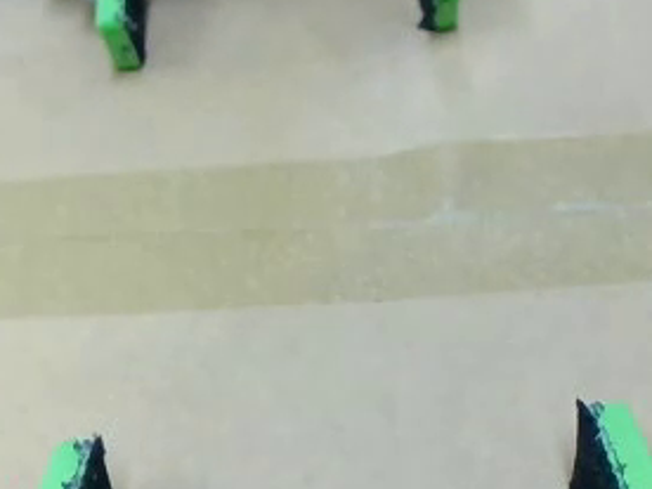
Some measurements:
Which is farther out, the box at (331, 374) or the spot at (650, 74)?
the spot at (650, 74)

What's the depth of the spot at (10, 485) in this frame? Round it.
16 centimetres

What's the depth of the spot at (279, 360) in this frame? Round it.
18 centimetres

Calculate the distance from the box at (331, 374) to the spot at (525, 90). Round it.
10 centimetres

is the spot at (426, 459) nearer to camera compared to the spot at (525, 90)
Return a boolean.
true

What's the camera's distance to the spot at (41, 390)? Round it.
17 centimetres

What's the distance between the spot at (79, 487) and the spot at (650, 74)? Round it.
19 centimetres

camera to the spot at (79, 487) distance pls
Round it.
12 centimetres

